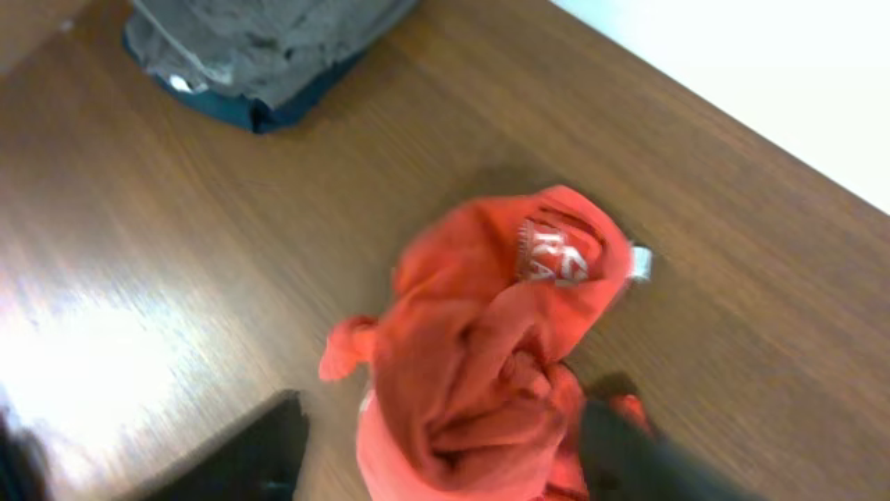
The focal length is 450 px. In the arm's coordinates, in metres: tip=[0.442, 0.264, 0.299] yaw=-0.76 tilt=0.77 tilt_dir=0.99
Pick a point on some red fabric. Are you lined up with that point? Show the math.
Red fabric: pixel (511, 273)
Where the gripper would land, going straight down: (500, 407)
Error right in the picture ≈ 0.011 m
Error up in the picture ≈ 0.106 m
Picture right, in the arm's axes = (cos(yaw), sin(yaw)) = (cos(-0.76), sin(-0.76)) = (0.725, -0.689)
Picture up, in the arm's axes = (-sin(yaw), cos(yaw)) = (0.689, 0.725)
Move = error right × picture right + error up × picture up = 0.011 × (0.725, -0.689) + 0.106 × (0.689, 0.725) = (0.081, 0.069) m
Target = tip + move = (0.442, 0.264) + (0.081, 0.069) = (0.523, 0.333) m
Distance to move = √(0.081² + 0.069²) = 0.106 m
Lined up (within 0.02 m)? 0.106 ≥ 0.02, so no
